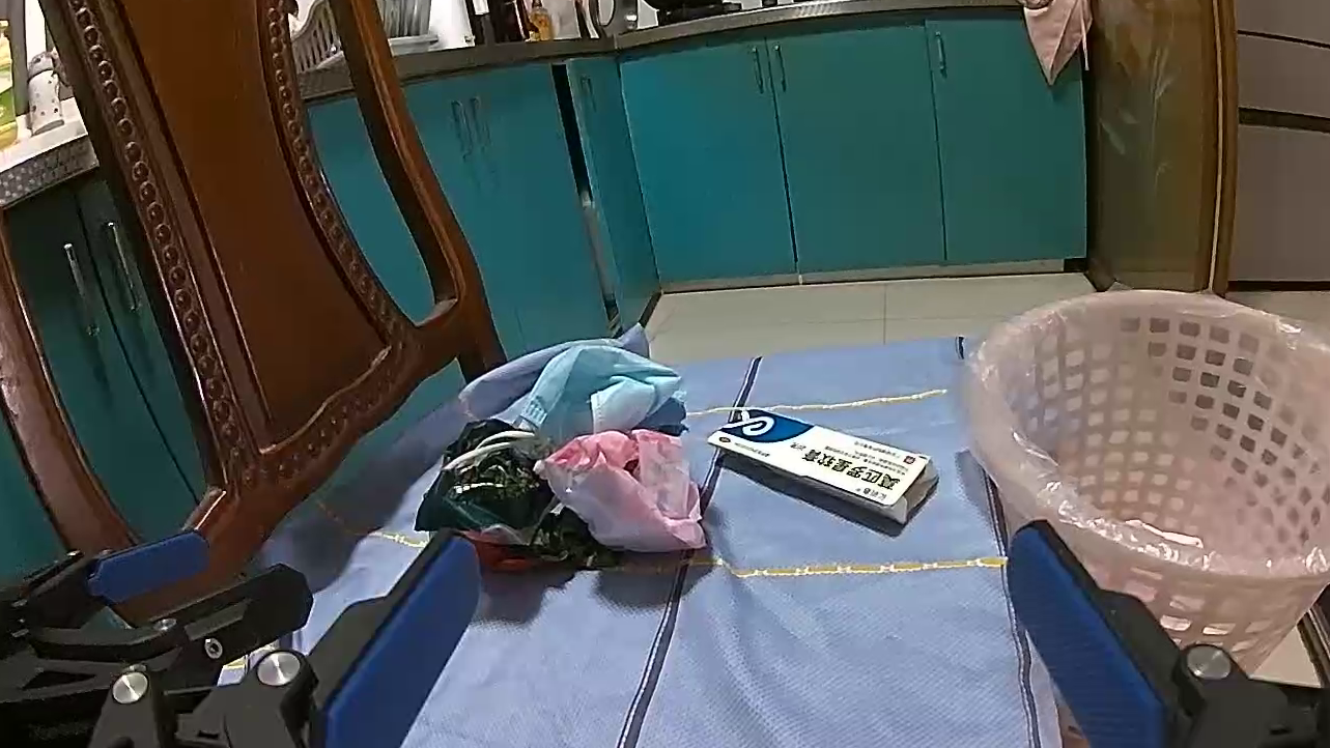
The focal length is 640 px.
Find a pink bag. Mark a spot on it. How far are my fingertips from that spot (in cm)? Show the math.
Where the fingertips would meet: pixel (753, 526), depth ≈ 12.9 cm
Pink bag: pixel (633, 487), depth ≈ 27.8 cm
Forward = object depth - fingertip depth = 27.8 - 12.9 = 14.9 cm
Right of the fingertips ≈ -5.2 cm
Down from the fingertips ≈ 2.5 cm
Straight-line distance = √(forward² + right² + down²) = √(14.9² + (-5.2)² + 2.5²) = 16.0 cm
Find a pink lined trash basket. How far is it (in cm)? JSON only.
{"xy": [1193, 466], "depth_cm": 40.1}
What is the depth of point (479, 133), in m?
1.050
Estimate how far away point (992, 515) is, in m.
0.302
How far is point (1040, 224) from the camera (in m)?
1.603
